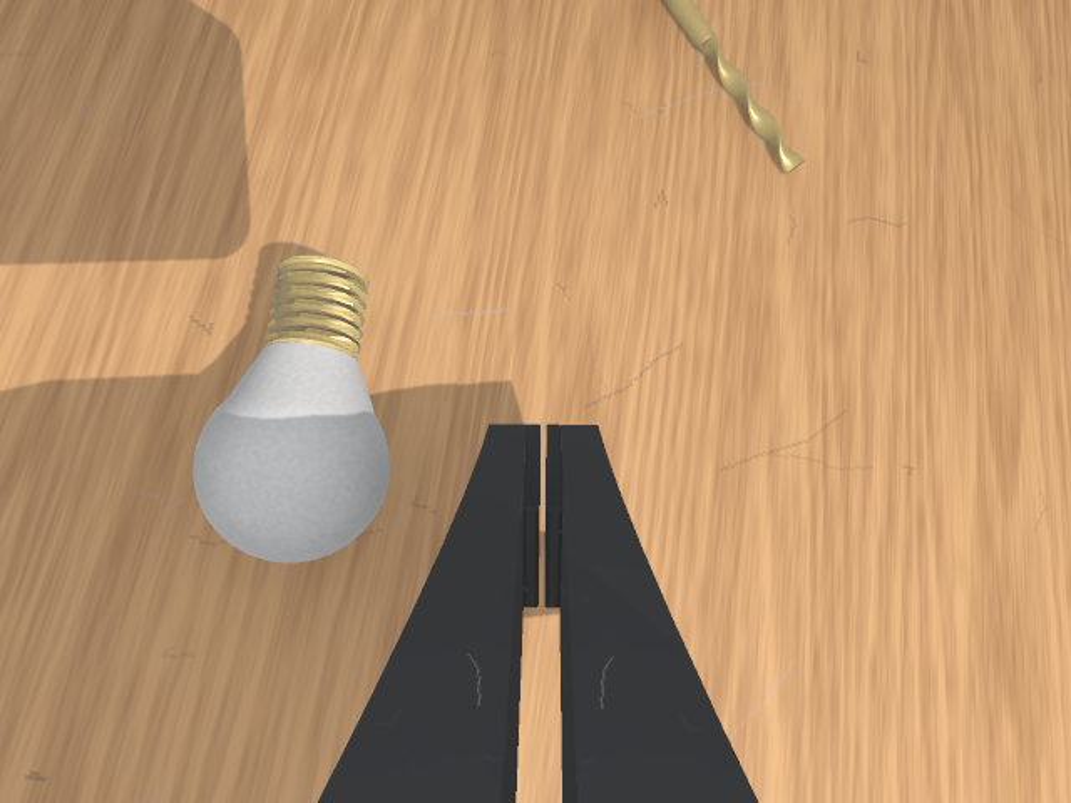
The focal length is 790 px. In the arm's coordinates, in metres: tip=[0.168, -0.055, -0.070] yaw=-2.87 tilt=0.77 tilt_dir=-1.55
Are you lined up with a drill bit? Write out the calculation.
Drill bit: pixel (733, 79)
Going straight down, the gripper lands at: (516, 489)
Gap right in the image ≈ 0.044 m
Gap up in the image ≈ 0.088 m
Image right, in the arm's axes = (cos(yaw), sin(yaw)) = (cos(-2.87), sin(-2.87)) = (-0.963, -0.268)
Image up, in the arm's axes = (-sin(yaw), cos(yaw)) = (0.268, -0.963)
Move = gap right × image right + gap up × image up = 0.044 × (-0.963, -0.268) + 0.088 × (0.268, -0.963) = (-0.019, -0.097) m
New position = tip + move = (0.168, -0.055) + (-0.019, -0.097) = (0.149, -0.152) m
Distance to move = √((-0.019)² + (-0.097)²) = 0.099 m
Lined up (within 0.02 m)? 0.099 ≥ 0.02, so no
